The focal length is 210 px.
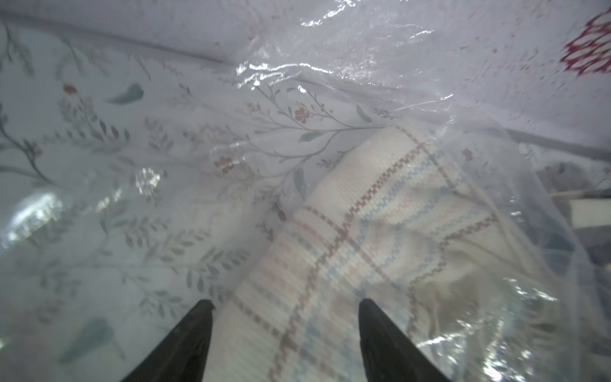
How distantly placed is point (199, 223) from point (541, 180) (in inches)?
18.13

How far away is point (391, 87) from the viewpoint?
0.246 metres

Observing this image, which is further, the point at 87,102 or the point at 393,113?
the point at 393,113

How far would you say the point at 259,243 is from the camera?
0.579ft

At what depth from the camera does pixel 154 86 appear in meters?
0.178

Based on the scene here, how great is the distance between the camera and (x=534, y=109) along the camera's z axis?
298 millimetres

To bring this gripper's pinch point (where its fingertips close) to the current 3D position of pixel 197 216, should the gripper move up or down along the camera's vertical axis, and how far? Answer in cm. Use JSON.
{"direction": "up", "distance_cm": 3.0}

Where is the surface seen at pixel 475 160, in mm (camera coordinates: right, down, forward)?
(237, -34, 276)

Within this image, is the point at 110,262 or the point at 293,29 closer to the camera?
the point at 110,262

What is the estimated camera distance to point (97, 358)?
0.442 ft

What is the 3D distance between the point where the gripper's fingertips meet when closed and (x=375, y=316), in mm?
35

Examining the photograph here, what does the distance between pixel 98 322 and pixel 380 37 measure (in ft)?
0.992

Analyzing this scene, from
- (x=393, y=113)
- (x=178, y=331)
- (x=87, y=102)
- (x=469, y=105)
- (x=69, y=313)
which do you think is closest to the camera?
(x=178, y=331)

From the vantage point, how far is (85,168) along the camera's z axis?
0.153 metres

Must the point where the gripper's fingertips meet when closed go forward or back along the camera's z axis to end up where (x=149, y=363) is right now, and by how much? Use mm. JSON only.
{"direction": "back", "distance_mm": 30}

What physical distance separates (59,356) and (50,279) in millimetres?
44

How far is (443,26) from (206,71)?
0.708 ft

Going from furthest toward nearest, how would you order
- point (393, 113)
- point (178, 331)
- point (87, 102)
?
1. point (393, 113)
2. point (87, 102)
3. point (178, 331)

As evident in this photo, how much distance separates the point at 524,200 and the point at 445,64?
21.3cm

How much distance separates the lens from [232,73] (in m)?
0.199

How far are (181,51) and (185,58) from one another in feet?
0.047

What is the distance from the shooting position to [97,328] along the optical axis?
138 mm

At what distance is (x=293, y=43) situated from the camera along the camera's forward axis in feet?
0.643

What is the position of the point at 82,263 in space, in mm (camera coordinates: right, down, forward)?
(-141, 47, 142)

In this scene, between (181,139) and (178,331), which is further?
(181,139)

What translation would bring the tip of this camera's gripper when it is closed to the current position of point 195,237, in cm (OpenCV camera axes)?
(-7.5, -1.6, 6.9)

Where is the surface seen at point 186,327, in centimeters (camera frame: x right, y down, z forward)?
(-3.8, 4.6, 7.6)
